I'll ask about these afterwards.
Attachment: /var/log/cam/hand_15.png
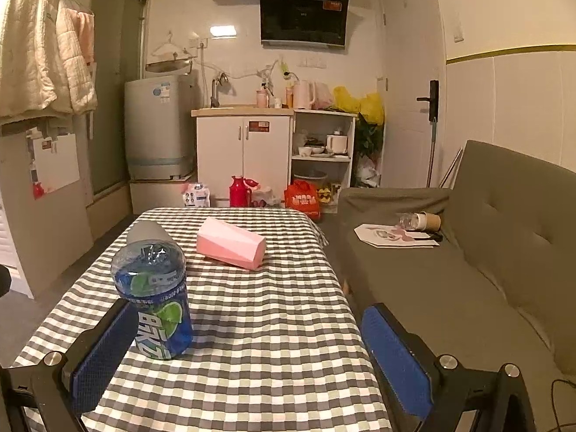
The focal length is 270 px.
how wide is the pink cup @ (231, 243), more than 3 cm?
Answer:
yep
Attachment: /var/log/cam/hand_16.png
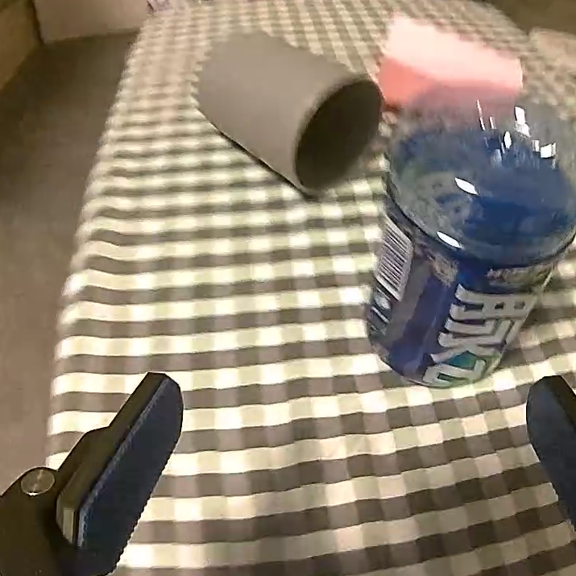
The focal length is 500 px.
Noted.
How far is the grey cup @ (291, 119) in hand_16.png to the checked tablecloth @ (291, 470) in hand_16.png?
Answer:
about 16.2 cm
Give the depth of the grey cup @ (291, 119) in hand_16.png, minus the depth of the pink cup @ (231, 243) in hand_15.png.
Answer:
-15.6 cm
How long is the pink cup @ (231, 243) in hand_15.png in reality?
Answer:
about 10.7 cm
